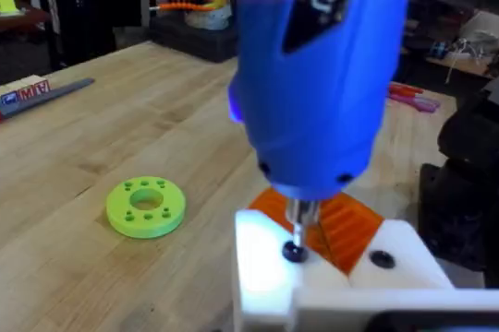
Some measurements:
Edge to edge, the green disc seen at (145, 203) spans 0.086 m.
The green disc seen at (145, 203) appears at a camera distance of 0.399 m.
